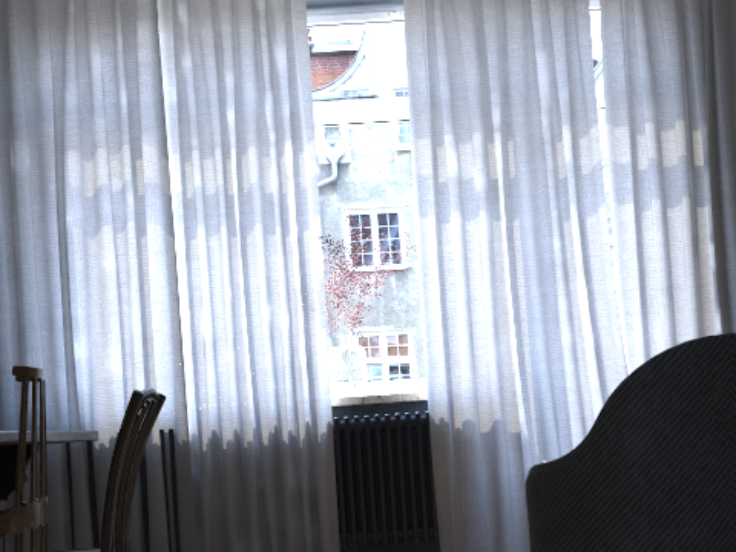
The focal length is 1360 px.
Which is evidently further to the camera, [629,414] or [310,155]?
[310,155]

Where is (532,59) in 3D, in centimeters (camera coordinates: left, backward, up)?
(-74, -621, 97)

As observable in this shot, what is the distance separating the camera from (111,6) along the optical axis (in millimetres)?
6373

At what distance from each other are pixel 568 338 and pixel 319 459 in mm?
1240

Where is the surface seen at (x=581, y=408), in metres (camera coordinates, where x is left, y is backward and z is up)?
(-0.95, -6.00, -0.59)

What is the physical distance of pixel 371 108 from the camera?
261 inches

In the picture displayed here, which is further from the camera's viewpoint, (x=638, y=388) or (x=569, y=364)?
(x=569, y=364)

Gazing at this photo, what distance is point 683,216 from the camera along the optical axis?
615cm

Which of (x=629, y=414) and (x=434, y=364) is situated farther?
(x=434, y=364)

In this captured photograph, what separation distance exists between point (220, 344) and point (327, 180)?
1.02m

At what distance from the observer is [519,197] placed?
6.17 meters

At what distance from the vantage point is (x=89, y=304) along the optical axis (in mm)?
6208

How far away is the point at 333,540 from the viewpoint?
6043 millimetres

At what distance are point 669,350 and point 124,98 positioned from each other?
4.20 meters

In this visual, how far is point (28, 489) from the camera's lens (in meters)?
6.13

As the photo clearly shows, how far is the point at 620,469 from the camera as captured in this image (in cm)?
266

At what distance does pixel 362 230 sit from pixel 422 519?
1.44 m

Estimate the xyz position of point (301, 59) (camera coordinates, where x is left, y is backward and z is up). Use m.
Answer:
(0.29, -6.30, 0.97)

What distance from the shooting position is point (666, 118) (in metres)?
6.16

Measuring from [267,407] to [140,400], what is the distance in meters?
2.71

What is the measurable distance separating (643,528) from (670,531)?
0.18 ft
